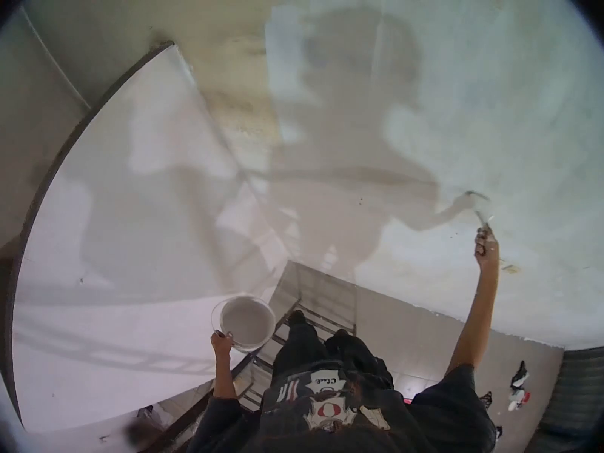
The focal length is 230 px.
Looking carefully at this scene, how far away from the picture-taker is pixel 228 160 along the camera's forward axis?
2.897ft

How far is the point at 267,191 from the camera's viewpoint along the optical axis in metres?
1.099

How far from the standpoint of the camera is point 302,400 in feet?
1.038

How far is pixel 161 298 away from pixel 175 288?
0.079 m

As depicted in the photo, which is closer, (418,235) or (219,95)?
(219,95)

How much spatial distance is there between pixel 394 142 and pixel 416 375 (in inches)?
88.51

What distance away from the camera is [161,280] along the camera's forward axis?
0.772m

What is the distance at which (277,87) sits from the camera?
0.517m

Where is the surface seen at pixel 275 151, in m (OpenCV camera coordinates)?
(-0.090, -0.263, 0.779)

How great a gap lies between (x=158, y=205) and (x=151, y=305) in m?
0.416

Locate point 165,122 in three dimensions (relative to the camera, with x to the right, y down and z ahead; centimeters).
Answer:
(-39.9, -30.9, 54.8)

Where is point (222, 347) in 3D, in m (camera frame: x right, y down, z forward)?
(-0.227, 0.347, 0.574)

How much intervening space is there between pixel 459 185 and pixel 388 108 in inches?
11.90

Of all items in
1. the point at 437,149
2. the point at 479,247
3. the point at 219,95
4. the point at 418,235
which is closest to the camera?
the point at 479,247

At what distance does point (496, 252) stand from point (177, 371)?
1404 millimetres

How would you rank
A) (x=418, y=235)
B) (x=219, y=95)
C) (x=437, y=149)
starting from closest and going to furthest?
(x=437, y=149) < (x=219, y=95) < (x=418, y=235)

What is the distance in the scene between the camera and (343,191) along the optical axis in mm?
864

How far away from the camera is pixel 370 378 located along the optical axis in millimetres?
396

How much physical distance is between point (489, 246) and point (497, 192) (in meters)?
0.177

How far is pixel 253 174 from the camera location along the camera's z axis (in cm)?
98.7

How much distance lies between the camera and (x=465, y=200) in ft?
1.894

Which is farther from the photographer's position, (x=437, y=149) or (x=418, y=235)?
(x=418, y=235)

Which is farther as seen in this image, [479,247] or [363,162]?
[363,162]
